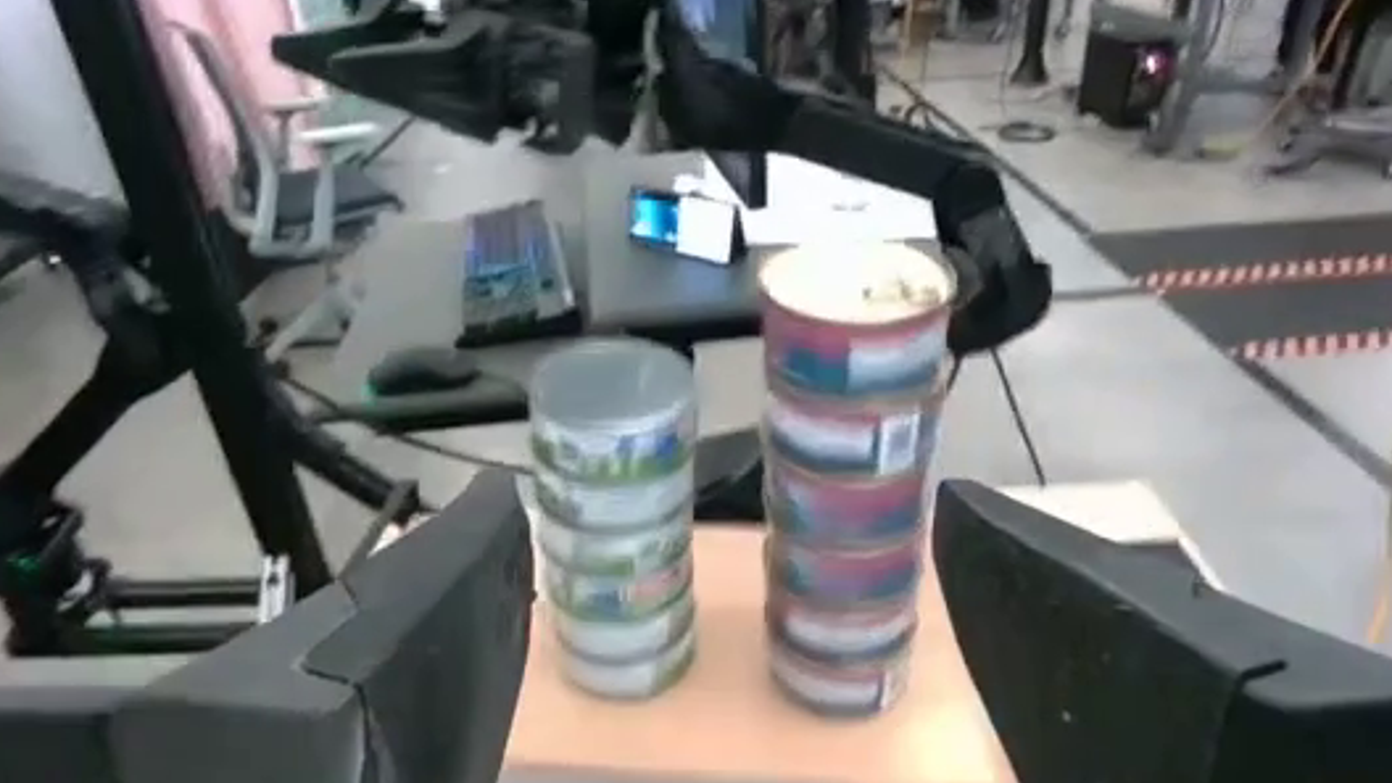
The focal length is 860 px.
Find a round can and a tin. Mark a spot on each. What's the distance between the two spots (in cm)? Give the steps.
Round can: pixel (858, 296), depth ≈ 37.3 cm
Tin: pixel (829, 573), depth ≈ 41.7 cm
Offset across the image ≈ 13.1 cm
Depth offset = 41.7 - 37.3 = 4.4 cm
Total distance = √(offset across the image² + depth offset²) = √(13.1² + 4.4²) = 13.8 cm
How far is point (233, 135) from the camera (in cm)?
269.1
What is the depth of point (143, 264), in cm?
58.3
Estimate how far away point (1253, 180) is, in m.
3.76
